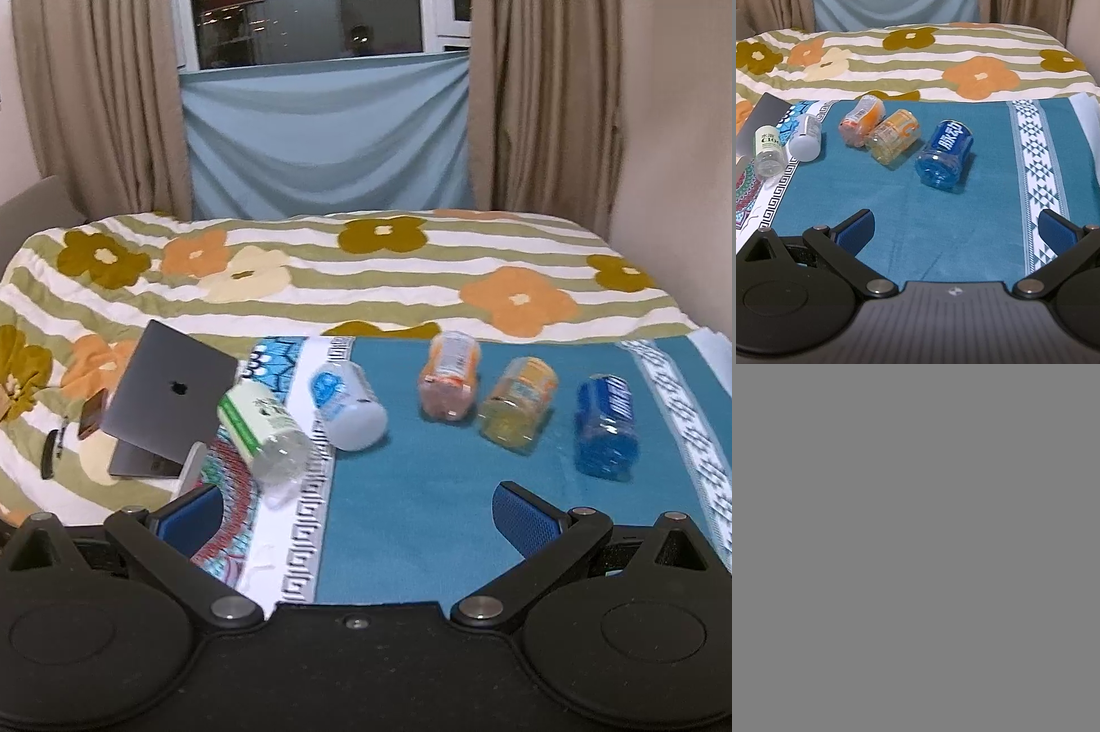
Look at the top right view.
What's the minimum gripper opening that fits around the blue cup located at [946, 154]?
~2.4 in
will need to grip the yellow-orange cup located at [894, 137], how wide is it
~2.3 in
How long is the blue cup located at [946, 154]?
~4.0 in
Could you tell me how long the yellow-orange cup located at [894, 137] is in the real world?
~3.6 in
